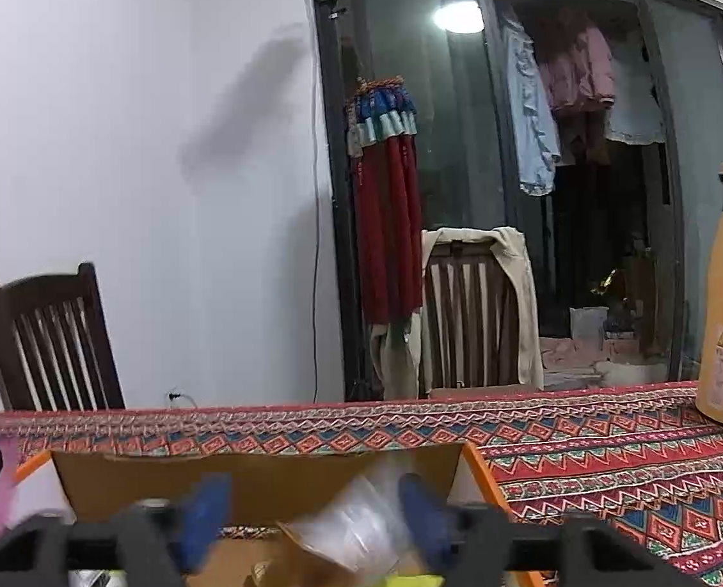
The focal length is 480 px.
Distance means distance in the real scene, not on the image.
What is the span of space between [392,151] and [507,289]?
577 millimetres

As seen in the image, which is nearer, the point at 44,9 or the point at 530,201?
the point at 44,9

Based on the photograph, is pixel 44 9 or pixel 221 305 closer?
pixel 44 9

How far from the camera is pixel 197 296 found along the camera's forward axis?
1.831 metres

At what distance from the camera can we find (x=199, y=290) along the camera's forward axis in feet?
5.998

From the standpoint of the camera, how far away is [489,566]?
2.58 inches

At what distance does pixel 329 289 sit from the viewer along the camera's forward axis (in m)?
1.866

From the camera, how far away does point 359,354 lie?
170.2 cm

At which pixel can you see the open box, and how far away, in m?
[250, 477], 0.302 m

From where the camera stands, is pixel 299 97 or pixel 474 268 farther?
pixel 299 97

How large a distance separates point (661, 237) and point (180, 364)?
11.229ft

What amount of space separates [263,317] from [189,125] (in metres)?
0.857

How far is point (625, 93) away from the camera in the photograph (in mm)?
2347

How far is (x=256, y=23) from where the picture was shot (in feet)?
5.759

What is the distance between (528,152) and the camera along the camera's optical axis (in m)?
2.262

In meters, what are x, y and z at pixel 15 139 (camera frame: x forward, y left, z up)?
(0.813, 0.745, 0.383)

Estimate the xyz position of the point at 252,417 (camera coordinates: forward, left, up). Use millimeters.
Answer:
(555, 133, -150)

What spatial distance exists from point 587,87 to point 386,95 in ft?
5.472
